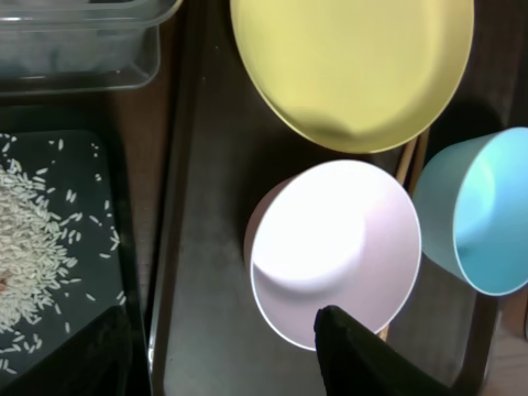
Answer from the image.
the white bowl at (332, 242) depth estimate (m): 0.272
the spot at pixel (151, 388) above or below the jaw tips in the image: below
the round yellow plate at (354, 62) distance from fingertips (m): 0.232
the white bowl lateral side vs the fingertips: right
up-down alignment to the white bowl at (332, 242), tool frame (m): 0.077 down
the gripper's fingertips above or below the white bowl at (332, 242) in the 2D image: below
